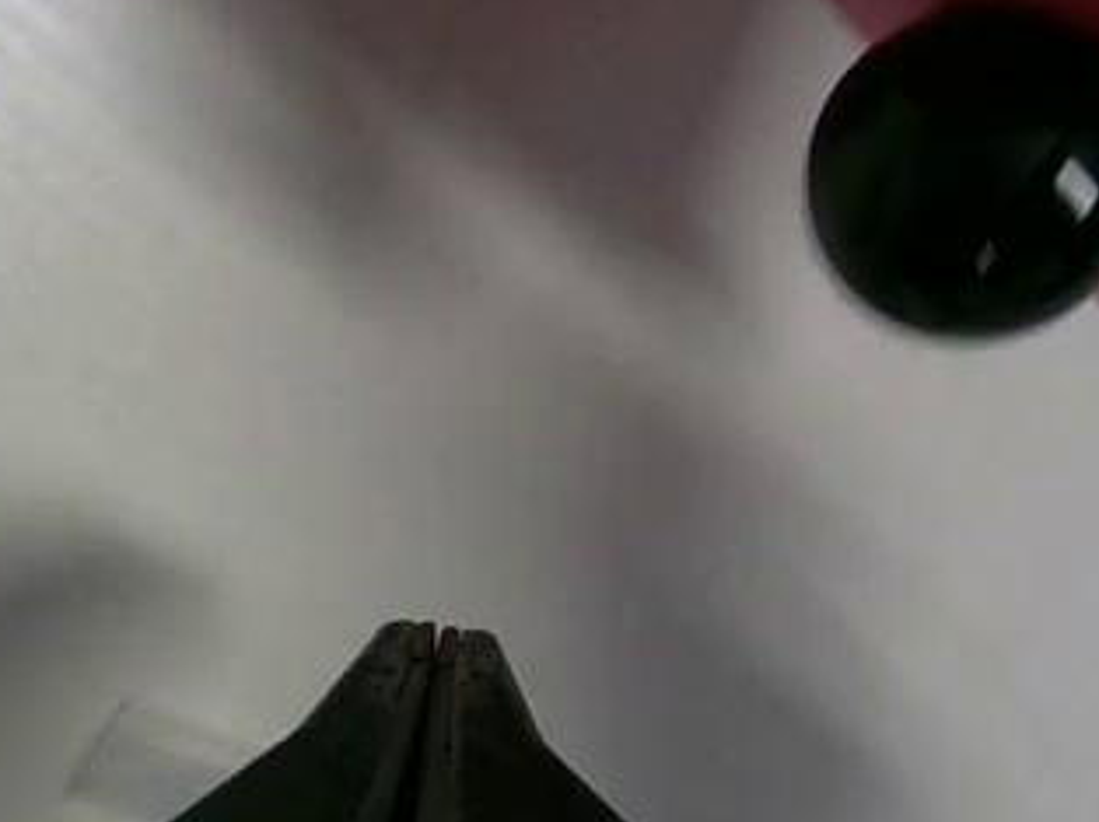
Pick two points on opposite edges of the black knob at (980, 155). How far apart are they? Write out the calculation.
Actual span ≈ 2.8 cm
Edge pixels: (980, 8), (980, 334)
Span in pixels = 334 − 8 = 326 px
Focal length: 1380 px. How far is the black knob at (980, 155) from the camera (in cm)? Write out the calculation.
Depth = focal length × actual span / span in pixels = 1380 × 2.8 / 326 = 11.9 cm
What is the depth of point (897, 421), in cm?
29.7
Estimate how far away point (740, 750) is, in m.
0.296
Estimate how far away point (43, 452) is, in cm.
16.6
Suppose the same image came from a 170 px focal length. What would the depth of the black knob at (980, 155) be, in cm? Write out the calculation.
Depth = focal length × actual span / span in pixels = 170 × 2.8 / 326 = 1.5 cm
